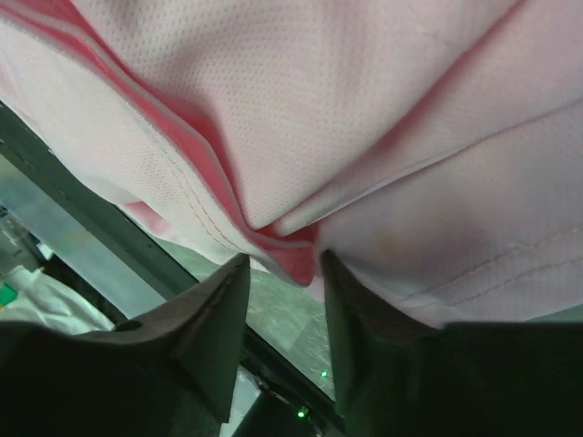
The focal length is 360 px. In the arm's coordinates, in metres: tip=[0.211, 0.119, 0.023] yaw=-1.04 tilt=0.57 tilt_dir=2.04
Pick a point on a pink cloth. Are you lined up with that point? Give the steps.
Pink cloth: pixel (402, 136)
Spot straight below the gripper: (285, 261)
Error right in the picture ~ 0.033 m
Error up in the picture ~ 0.070 m
Picture right, in the arm's axes = (cos(yaw), sin(yaw)) = (cos(-1.04), sin(-1.04)) = (0.506, -0.862)
Picture up, in the arm's axes = (-sin(yaw), cos(yaw)) = (0.862, 0.506)
Move = error right * picture right + error up * picture up = 0.033 * (0.506, -0.862) + 0.070 * (0.862, 0.506) = (0.077, 0.007) m
Target = tip + move = (0.211, 0.119) + (0.077, 0.007) = (0.288, 0.126) m
Distance to move = sqrt(0.077**2 + 0.007**2) = 0.077 m
Lined up (within 0.02 m)? 0.077 >= 0.02, so no
